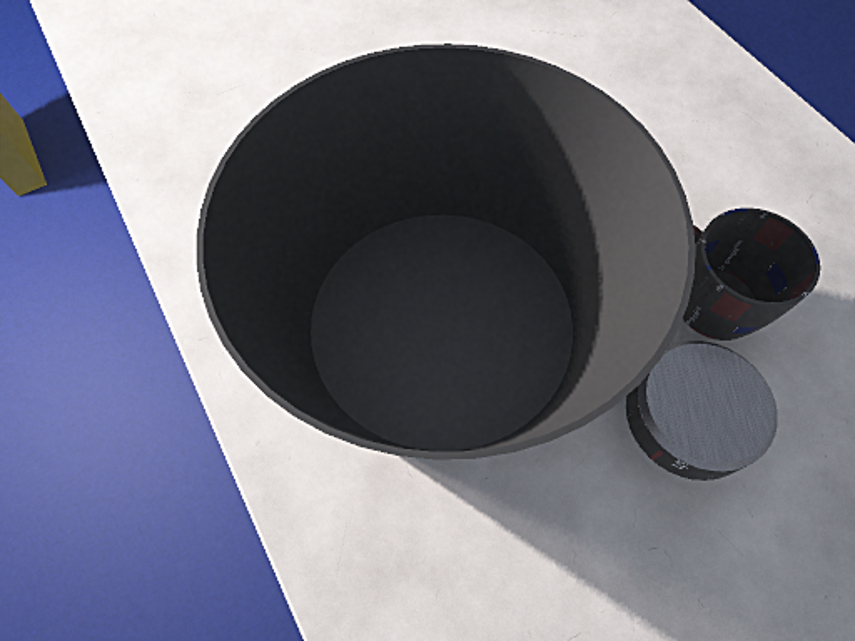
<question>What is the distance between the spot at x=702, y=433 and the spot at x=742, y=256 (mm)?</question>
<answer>approx. 148 mm</answer>
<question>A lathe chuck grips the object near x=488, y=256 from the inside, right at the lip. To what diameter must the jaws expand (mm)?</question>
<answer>approx. 252 mm</answer>
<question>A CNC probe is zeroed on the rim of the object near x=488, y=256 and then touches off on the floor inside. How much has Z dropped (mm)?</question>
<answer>approx. 128 mm</answer>
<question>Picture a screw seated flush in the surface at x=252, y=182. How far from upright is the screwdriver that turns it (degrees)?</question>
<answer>approx. 76 deg</answer>
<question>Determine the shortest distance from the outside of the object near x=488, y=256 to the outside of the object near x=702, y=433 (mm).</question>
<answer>approx. 31 mm</answer>
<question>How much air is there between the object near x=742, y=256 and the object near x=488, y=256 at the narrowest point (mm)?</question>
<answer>approx. 43 mm</answer>
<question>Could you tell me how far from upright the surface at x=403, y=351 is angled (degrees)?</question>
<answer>approx. 90 deg</answer>
